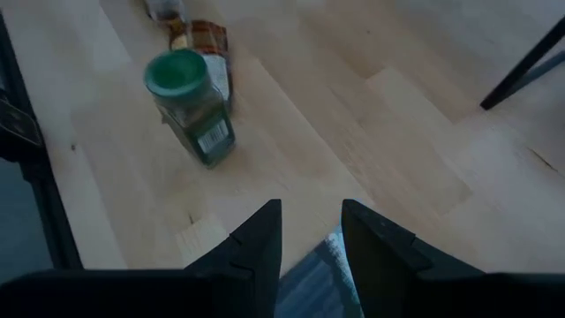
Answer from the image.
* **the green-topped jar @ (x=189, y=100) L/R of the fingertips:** Left
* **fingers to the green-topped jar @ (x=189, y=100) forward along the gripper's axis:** 0.111 meters
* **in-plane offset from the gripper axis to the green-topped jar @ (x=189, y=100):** 0.079 meters to the left; 0.024 meters up
